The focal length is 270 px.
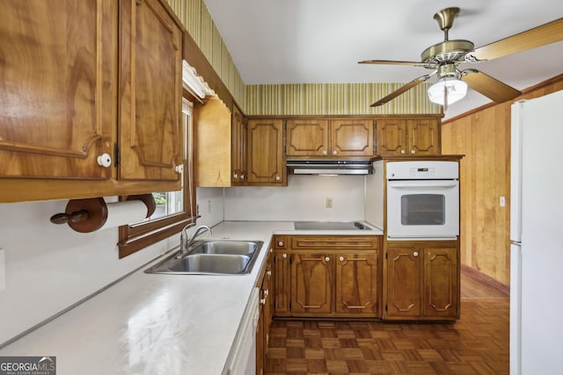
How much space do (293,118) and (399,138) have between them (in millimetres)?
1175

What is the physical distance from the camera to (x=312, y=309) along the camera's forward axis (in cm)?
265

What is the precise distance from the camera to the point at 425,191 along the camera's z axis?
2.56m

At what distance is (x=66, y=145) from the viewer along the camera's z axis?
0.58m

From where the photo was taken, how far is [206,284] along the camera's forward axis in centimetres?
128

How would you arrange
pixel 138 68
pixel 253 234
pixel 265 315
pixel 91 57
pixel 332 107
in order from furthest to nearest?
pixel 332 107, pixel 253 234, pixel 265 315, pixel 138 68, pixel 91 57

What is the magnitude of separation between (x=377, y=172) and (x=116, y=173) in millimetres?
2460

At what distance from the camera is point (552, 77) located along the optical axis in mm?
2785

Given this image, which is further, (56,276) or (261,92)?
(261,92)

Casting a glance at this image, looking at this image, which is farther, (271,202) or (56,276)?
(271,202)

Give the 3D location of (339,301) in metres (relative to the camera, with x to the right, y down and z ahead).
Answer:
(0.57, 1.12, 2.65)

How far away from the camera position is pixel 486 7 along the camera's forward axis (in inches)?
66.4

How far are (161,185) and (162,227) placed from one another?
0.81 metres

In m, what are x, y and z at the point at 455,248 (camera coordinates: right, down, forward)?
(1.66, 0.59, 2.59)

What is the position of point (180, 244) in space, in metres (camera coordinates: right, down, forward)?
(-0.67, 0.38, 1.81)

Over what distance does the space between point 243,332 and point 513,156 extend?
1.61 m

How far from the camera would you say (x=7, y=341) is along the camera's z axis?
78 centimetres

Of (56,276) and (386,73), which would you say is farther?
(386,73)

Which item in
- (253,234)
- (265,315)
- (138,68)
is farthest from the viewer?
(253,234)

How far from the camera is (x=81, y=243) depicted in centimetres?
105

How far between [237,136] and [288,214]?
1.19m

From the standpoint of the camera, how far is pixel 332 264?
2645mm

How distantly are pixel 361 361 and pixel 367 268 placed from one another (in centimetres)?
81
